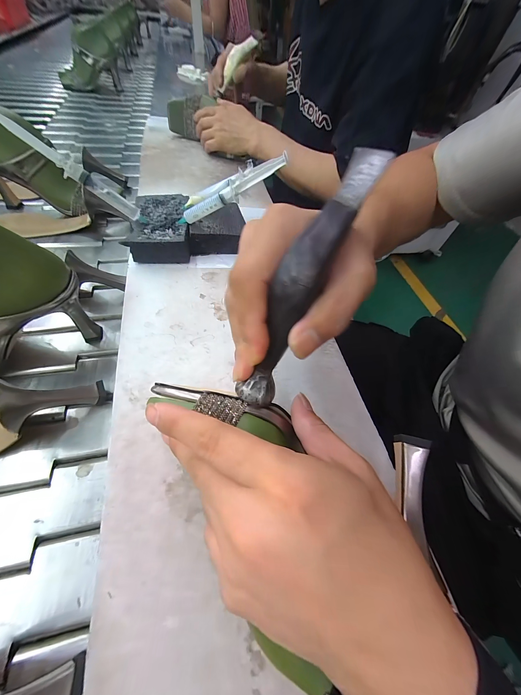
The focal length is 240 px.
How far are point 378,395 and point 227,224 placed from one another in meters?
0.421

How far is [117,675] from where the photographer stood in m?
0.145

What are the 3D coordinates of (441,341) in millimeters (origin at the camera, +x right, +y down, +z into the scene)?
(339, -10, 454)

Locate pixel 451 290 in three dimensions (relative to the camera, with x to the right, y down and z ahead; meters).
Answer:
(1.087, -0.327, 1.386)

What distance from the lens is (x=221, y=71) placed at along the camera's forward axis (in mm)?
522

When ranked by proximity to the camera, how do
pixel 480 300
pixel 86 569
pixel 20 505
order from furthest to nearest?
pixel 480 300
pixel 20 505
pixel 86 569

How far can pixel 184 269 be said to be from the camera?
344mm

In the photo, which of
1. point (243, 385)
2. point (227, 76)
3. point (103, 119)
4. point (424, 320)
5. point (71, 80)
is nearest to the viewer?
point (243, 385)

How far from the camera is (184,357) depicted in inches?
10.63

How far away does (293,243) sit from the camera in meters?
0.131

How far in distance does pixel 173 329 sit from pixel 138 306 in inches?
2.22

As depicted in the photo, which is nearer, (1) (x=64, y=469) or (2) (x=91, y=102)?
(1) (x=64, y=469)

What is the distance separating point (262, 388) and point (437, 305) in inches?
66.11

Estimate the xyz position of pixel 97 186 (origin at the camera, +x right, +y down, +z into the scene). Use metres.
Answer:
(-0.199, -0.196, 0.297)

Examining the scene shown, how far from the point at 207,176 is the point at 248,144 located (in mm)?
115

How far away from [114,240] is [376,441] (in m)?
0.532

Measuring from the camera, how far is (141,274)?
0.332 meters

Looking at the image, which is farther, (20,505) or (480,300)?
(480,300)

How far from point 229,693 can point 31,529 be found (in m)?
0.205

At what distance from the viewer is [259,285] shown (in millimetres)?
129

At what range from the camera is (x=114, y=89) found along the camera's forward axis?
0.986m

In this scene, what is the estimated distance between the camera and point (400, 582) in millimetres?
97
